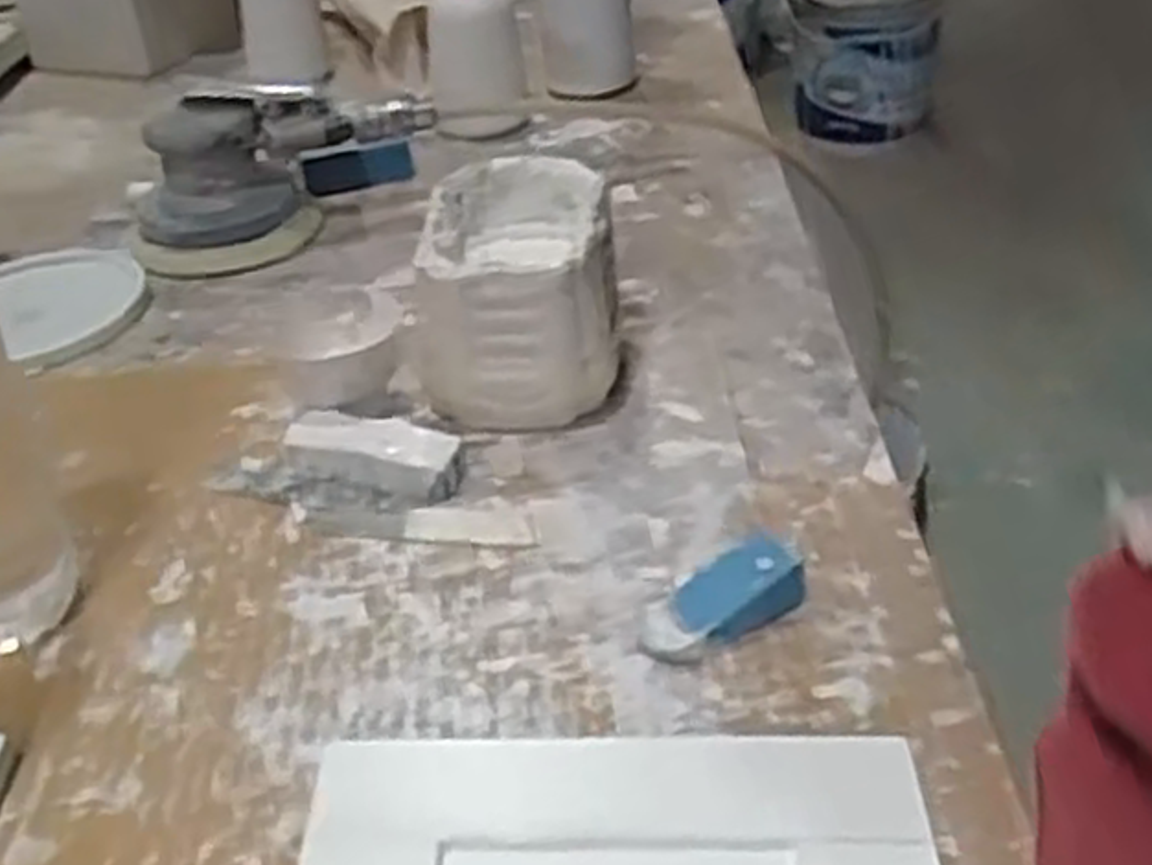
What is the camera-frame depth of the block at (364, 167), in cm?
87.4
